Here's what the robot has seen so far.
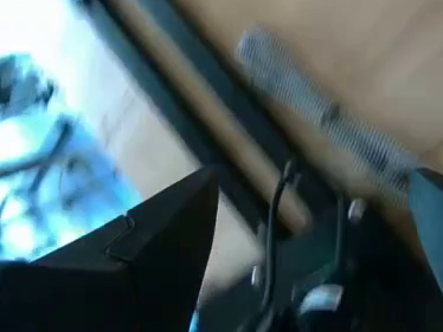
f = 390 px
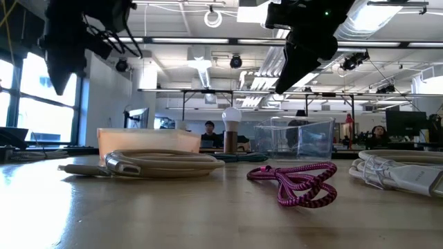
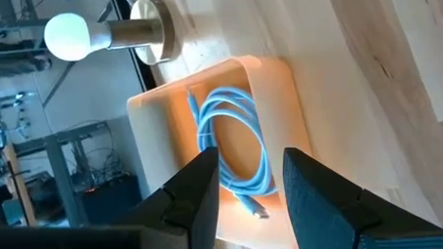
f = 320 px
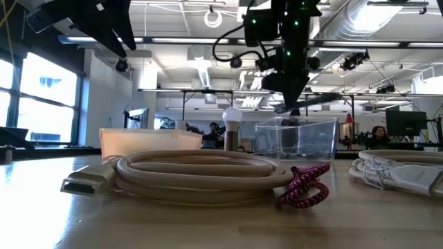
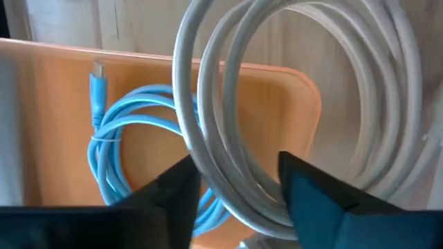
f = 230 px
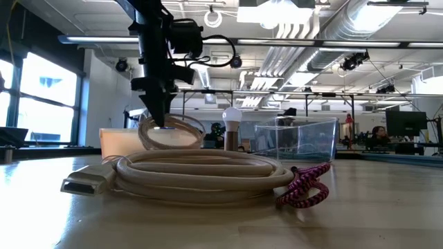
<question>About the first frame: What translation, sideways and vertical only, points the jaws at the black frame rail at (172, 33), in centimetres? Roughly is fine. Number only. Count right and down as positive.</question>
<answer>[-9, -2]</answer>
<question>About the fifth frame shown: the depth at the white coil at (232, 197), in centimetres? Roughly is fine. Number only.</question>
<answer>9</answer>
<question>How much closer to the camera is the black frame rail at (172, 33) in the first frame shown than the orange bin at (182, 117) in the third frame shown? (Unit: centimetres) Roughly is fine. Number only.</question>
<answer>18</answer>
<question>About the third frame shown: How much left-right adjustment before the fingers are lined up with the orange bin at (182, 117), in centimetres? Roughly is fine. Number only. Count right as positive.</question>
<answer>-8</answer>
